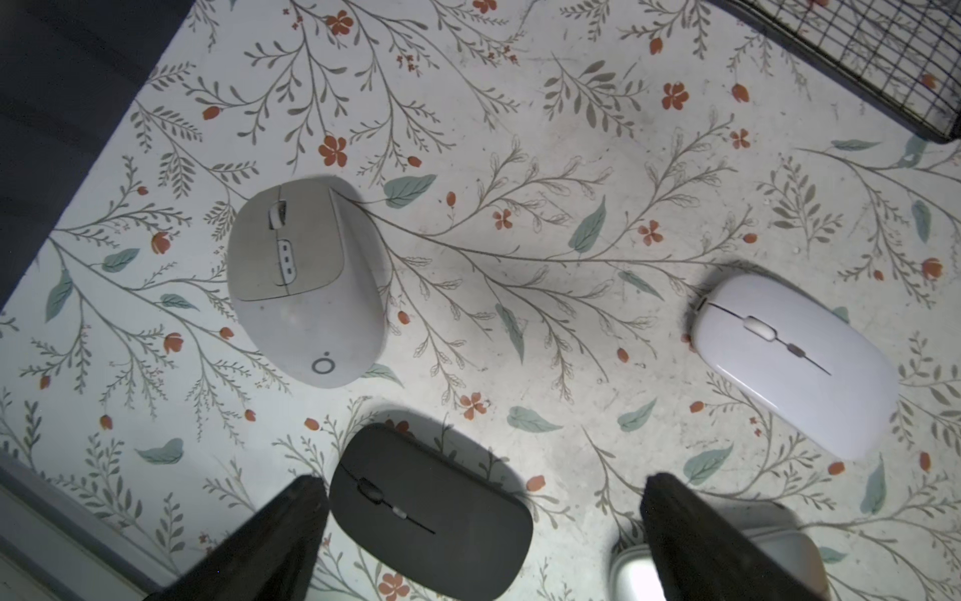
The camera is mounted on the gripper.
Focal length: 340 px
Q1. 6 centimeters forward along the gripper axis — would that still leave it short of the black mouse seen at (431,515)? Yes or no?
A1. No.

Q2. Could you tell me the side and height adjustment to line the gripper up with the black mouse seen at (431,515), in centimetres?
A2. Left by 2.5 centimeters, down by 8.1 centimeters.

